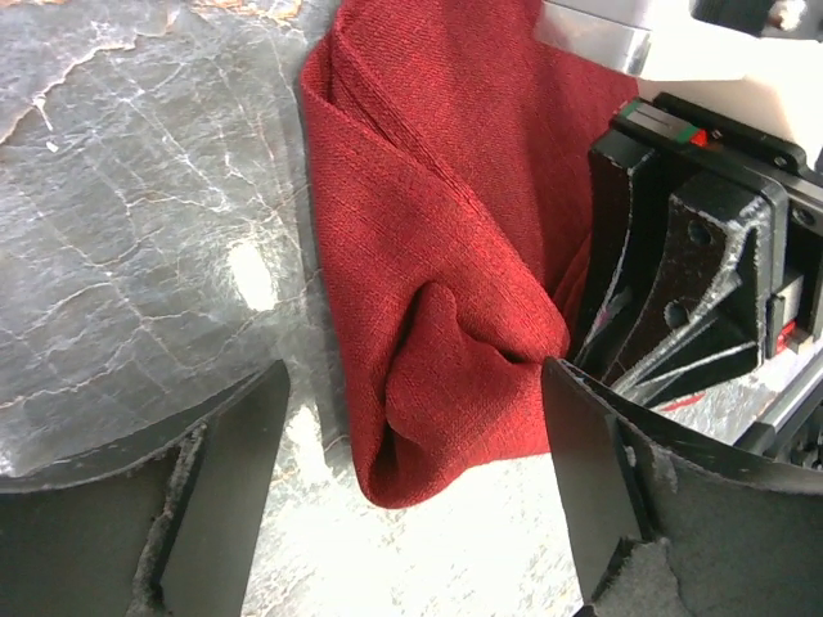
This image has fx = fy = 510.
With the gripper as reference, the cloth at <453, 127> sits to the right.
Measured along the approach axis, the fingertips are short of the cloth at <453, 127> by 8.5 centimeters.
